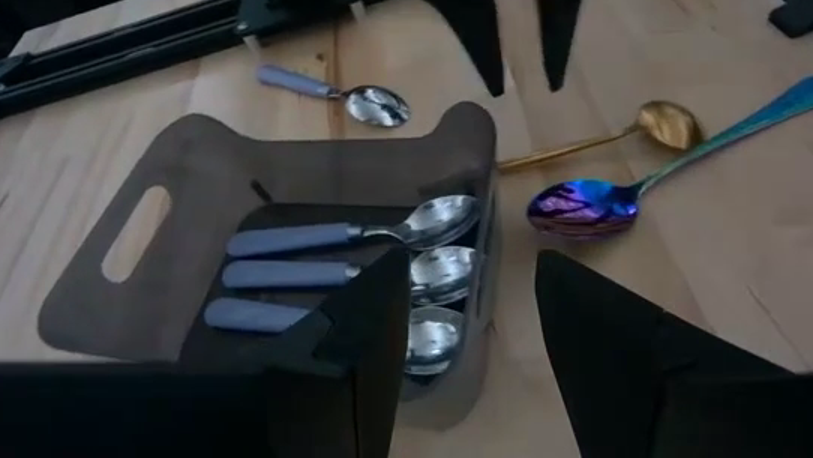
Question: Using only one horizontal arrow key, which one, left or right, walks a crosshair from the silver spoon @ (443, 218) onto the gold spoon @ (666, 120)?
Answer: right

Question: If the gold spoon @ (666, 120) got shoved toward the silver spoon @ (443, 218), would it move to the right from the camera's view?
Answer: no

